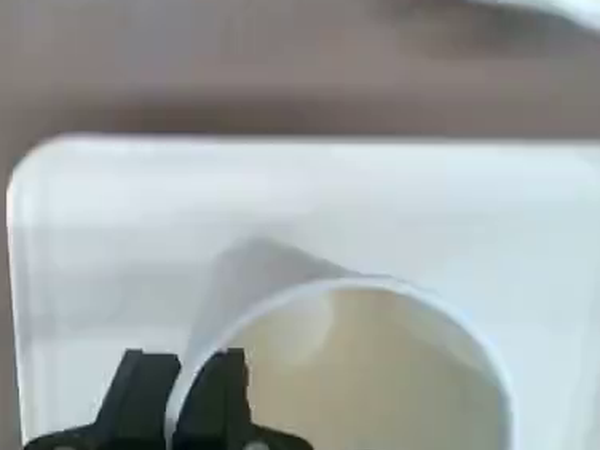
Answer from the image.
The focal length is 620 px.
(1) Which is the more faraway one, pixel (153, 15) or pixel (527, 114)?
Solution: pixel (527, 114)
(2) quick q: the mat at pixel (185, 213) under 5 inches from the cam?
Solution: no
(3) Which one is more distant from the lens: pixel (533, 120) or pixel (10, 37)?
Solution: pixel (533, 120)
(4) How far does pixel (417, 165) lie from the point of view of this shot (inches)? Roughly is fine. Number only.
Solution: 12
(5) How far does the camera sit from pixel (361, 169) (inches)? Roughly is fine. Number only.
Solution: 12
